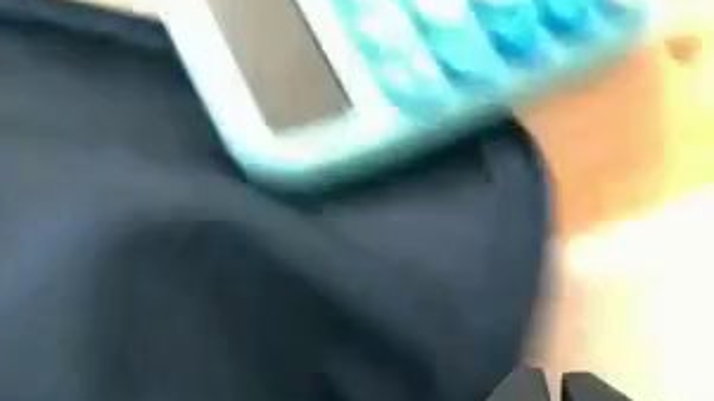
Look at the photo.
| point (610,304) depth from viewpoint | 9.6 in |
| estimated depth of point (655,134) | 10.3 in |
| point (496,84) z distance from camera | 9.9 in |
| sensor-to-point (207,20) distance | 10.6 in |
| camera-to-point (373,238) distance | 9.6 in |
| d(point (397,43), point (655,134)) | 3.8 in |
